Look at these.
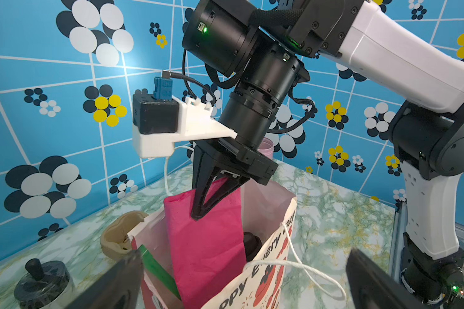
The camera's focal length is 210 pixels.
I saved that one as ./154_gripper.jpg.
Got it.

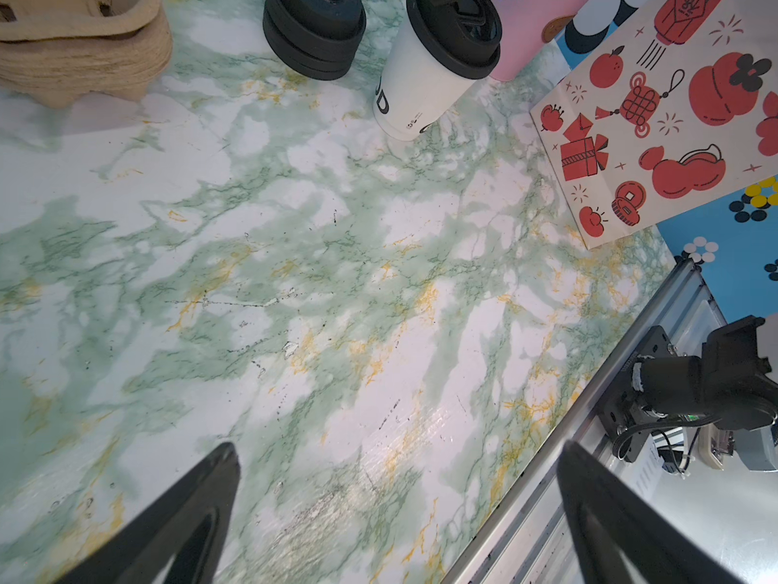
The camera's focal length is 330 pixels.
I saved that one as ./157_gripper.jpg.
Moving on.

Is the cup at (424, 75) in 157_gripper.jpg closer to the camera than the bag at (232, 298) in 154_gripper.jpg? No
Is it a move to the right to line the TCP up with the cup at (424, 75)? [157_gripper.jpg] Yes
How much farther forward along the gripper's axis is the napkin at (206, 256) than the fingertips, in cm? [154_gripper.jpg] 11.5
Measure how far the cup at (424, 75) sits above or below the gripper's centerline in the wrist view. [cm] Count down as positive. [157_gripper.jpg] -10.0
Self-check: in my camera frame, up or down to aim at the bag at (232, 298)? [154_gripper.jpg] down
